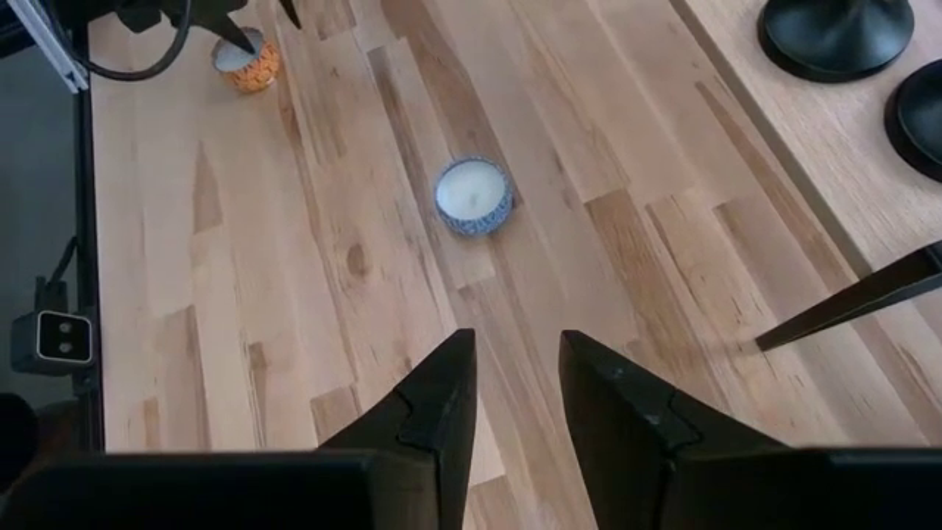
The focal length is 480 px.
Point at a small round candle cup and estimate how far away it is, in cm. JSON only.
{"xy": [473, 189], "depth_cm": 38.8}
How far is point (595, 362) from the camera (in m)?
0.09
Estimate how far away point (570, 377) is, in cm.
9.4
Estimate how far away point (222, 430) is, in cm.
38.7
